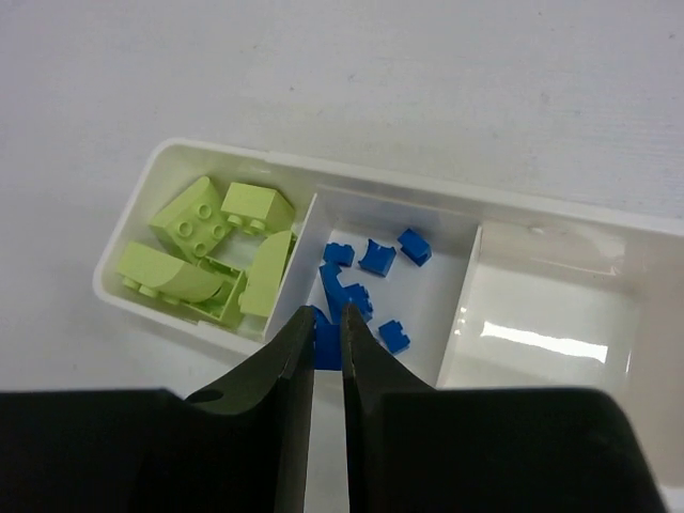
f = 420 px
Let me know the depth of the surface at (502,337). (Unit: centimeters) No need to be exact. Leave out the unit.
Answer: 21
Identify the one closer to the camera: the surface at (440,42) or the surface at (193,156).
Answer: surface at (193,156)
What is the distance between the camera and the surface at (149,310)? (Unit: centimeters) No need to be exact. Leave out the unit.
Answer: 21
The surface at (657,456) or the surface at (268,19): which one is farther away from the camera?
Answer: surface at (268,19)
From where this photo was taken, how far away is the surface at (166,64)? (Unit: centimeters) No need to be exact. Leave out the unit.
Answer: 35
distance from the surface at (166,64) to the surface at (193,156)? (Unit: centimeters) No need to be exact. Leave out the unit.
Answer: 17
